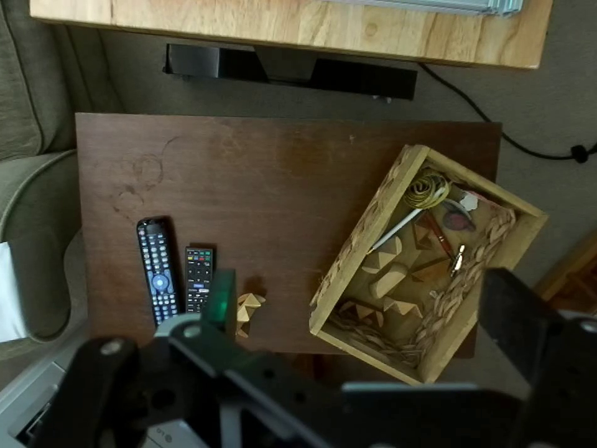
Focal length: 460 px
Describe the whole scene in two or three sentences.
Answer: A dark brown wooden table stands on a carpeted floor beside a greenish-grey upholstered seat, with a lighter wooden surface along the top of the view. On the table are two dark remote controls, a small angular wooden piece and a tilted open box with woven trim holding wooden pieces and a yellow coil. Dark parts of the gripper cover much of the bottom of the view.
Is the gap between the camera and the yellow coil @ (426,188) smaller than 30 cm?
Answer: No.
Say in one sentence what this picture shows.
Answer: A wooden table seen from above, with two remote controls, a small wooden piece and an open box of odds and ends on it.
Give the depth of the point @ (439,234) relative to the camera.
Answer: 72.5 cm.
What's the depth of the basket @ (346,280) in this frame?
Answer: 65.5 cm.
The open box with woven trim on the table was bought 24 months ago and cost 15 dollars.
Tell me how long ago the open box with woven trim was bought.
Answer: 24 months ago
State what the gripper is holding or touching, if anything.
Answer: The gripper doesn't appear to be holding anything.
